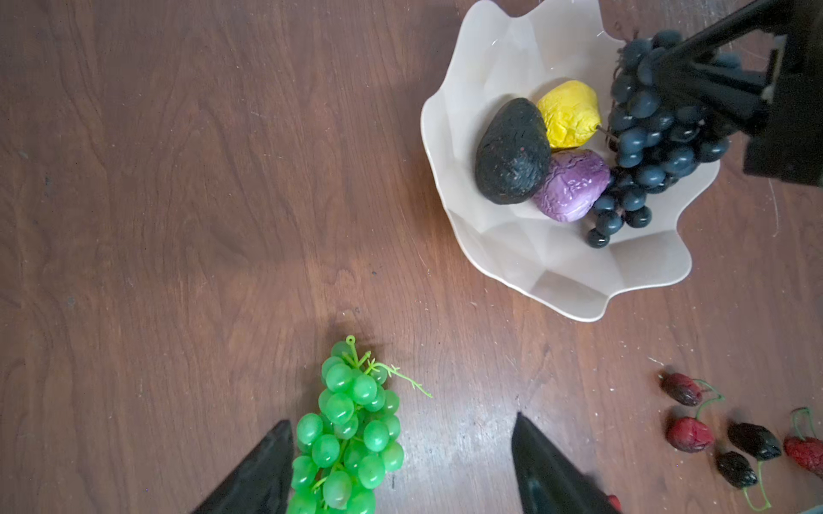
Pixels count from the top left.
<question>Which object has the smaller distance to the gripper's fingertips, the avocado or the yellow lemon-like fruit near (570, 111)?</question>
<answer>the avocado</answer>
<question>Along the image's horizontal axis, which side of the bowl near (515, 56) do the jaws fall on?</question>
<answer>left</answer>
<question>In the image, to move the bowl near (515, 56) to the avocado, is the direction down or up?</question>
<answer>down</answer>
